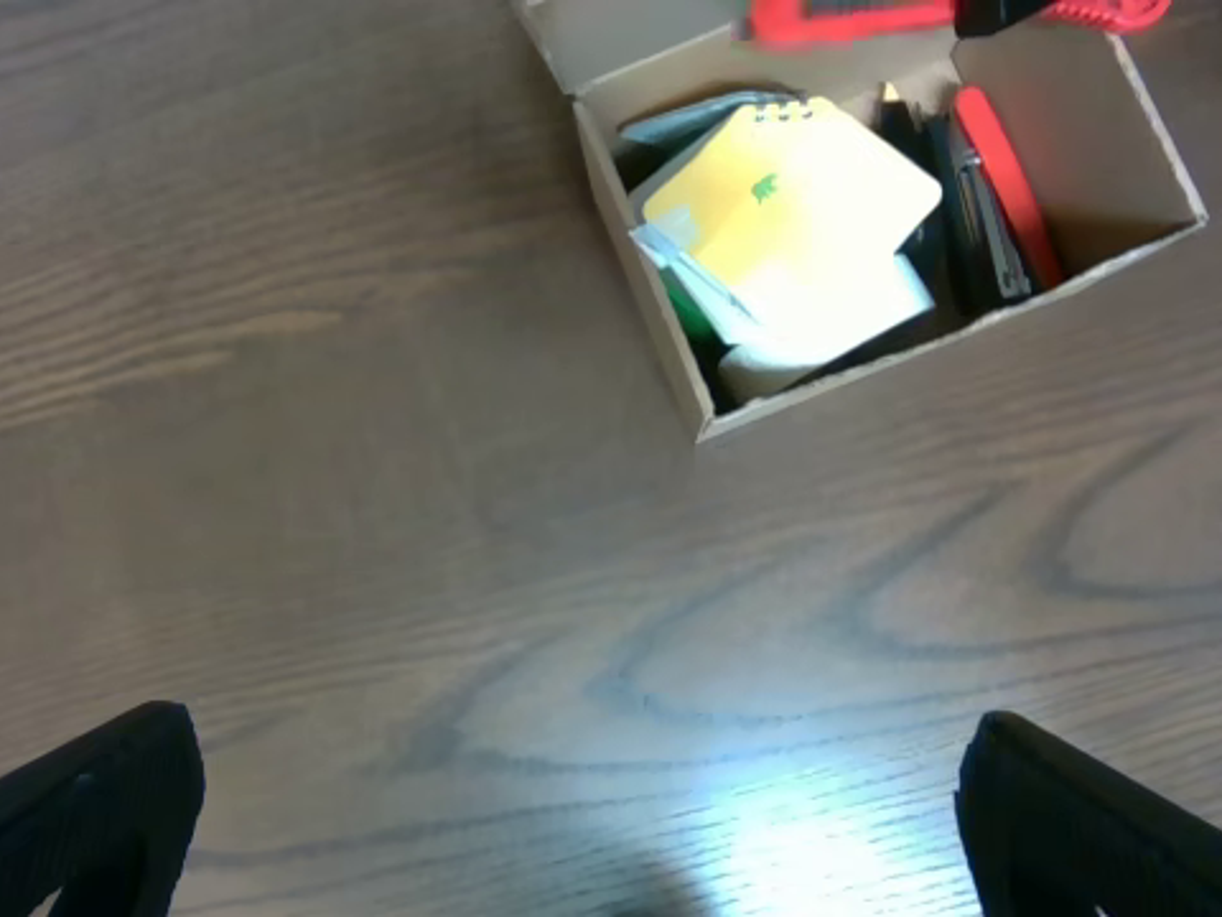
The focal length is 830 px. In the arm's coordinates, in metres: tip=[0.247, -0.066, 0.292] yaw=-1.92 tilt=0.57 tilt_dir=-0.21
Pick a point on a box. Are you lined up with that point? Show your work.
Box: at (645, 54)
Going straight down, the gripper lands at: (626, 598)
Gap right in the image: about 0.009 m
Gap up in the image: about 0.211 m
Image right, in the arm's axes = (cos(yaw), sin(yaw)) = (cos(-1.92), sin(-1.92)) = (-0.342, -0.940)
Image up, in the arm's axes = (-sin(yaw), cos(yaw)) = (0.940, -0.342)
Move = gap right * image right + gap up * image up = 0.009 * (-0.342, -0.940) + 0.211 * (0.940, -0.342) = (0.195, -0.081) m
Goal = tip + move = (0.247, -0.066) + (0.195, -0.081) = (0.442, -0.147) m
Length of the move = sqrt(0.195^2 + (-0.081)^2) = 0.211 m
Lined up (within 0.02 m)? 0.211 >= 0.02, so no
